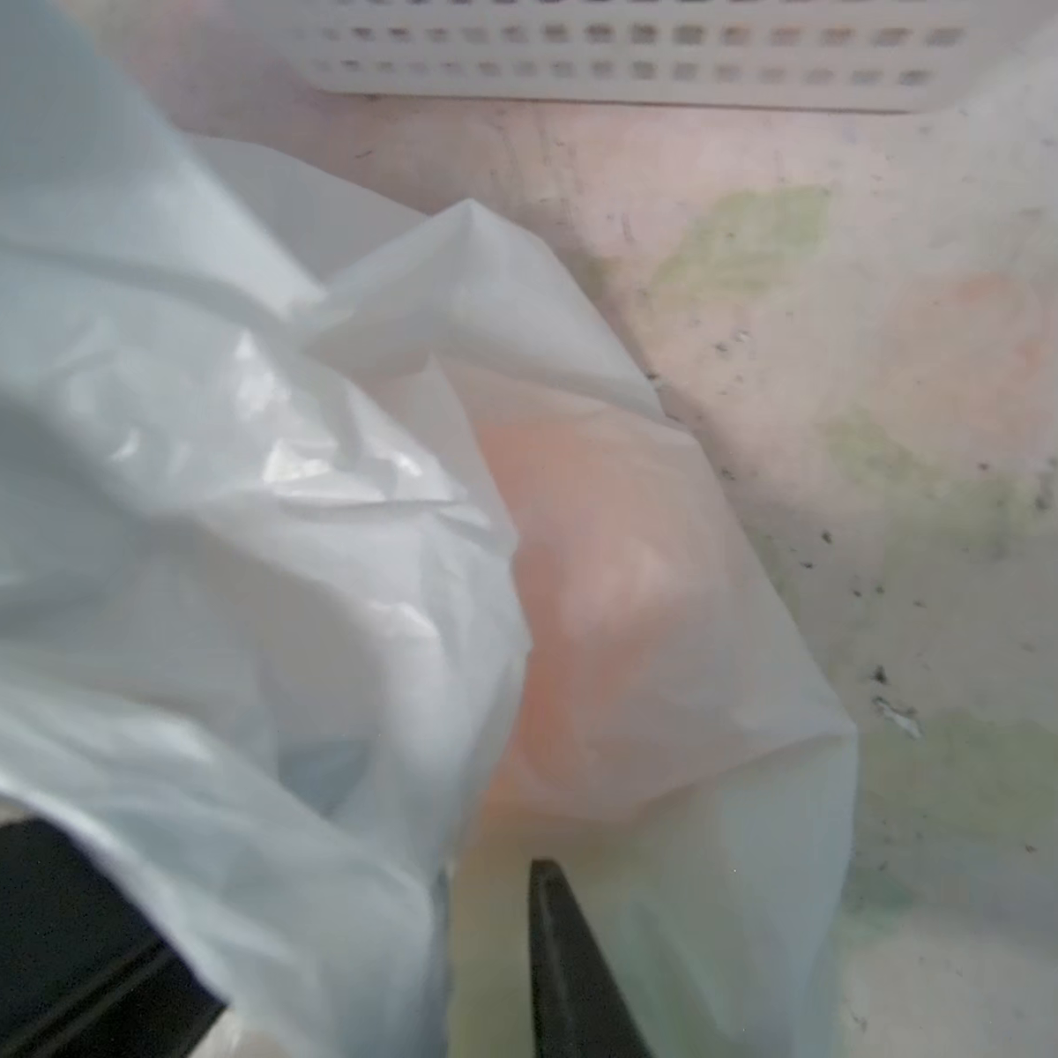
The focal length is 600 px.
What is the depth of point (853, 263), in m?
0.16
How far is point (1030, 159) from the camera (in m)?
0.15
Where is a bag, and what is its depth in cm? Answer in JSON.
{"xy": [76, 406], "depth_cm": 5.8}
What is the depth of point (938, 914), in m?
0.14
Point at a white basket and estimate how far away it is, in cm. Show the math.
Position in the image: (740, 53)
Edges: (285, 55), (998, 55)
Span in the image = 998 - 285 = 713 px
Real span ≈ 18.2 cm
Distance = focal length · real span / span in the image = 600 · 18.2 / 713 = 15.3 cm
